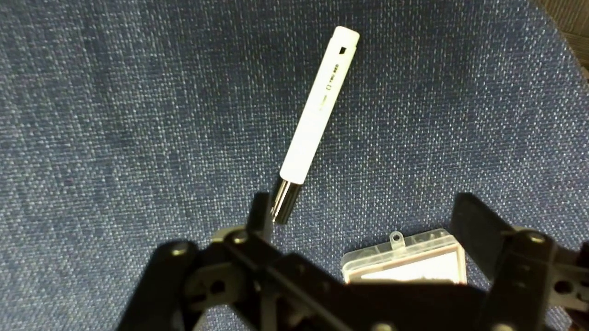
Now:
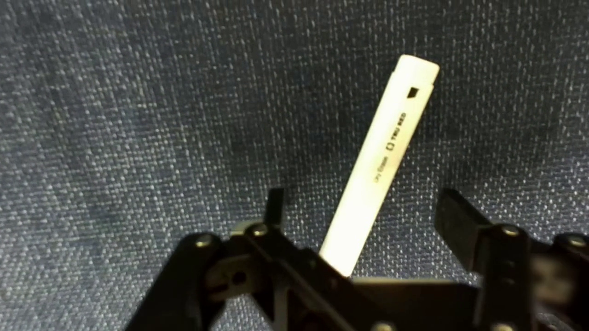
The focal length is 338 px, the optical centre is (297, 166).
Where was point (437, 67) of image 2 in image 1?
[359, 35]
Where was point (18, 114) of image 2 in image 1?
[55, 57]
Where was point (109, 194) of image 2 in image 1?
[122, 123]
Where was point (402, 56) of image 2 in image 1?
[337, 27]
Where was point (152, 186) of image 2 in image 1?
[157, 118]
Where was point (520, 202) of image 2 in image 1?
[417, 135]
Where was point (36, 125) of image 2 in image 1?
[69, 66]
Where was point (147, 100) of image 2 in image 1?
[158, 51]
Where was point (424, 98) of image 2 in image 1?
[350, 55]
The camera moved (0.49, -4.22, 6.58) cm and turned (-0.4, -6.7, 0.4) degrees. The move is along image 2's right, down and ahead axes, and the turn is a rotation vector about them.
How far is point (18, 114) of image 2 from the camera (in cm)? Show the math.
Match in image 1: (55, 57)
Lens distortion: small
Without the rotation = (55, 57) rotated by (0.4, 6.7, -0.4) degrees = (109, 64)
Shift in x = 109 - 18 = 91 px
Pixels from centre = 109 - 297 = -188 px
Depth = (focal length · move right - pixels from centre · move ahead) / shift = (338 · 0.49 - (-188) · 6.58) / 91 = (165.62 - (-1237.04)) / 91 = 1402.66 / 91 = 15.4 cm
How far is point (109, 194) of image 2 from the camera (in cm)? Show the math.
Match in image 1: (122, 123)
Lens distortion: small
Without the rotation = (122, 123) rotated by (0.4, 6.7, -0.4) degrees = (169, 124)
Shift in y = 124 - 194 = -70 px
Pixels from centre = 124 - 166 = -42 px
Depth = (focal length · move down - pixels from centre · move ahead) / shift = (338 · (-4.22) - (-42) · 6.58) / (-70) = (-1426.36 - (-276.36)) / (-70) = -1150 / (-70) = 16.4 cm
